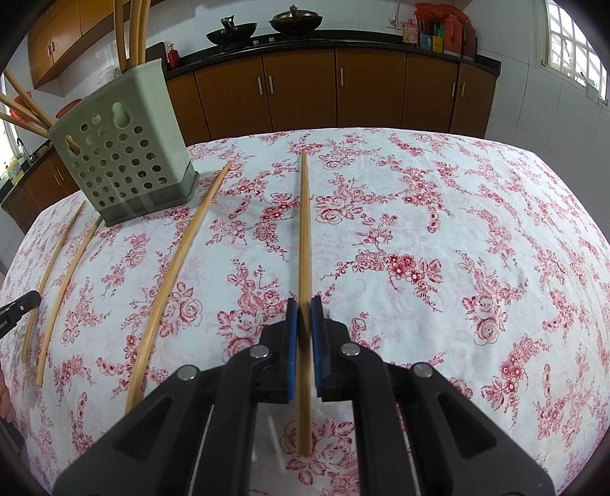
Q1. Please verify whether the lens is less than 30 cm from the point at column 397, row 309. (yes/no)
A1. Yes

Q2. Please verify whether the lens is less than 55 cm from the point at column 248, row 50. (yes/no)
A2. No

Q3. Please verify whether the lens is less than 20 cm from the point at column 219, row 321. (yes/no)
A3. Yes

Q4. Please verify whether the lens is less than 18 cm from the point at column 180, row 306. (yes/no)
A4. Yes

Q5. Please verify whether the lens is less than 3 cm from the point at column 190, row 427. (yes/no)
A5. No

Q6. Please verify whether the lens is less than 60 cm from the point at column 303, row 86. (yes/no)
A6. No

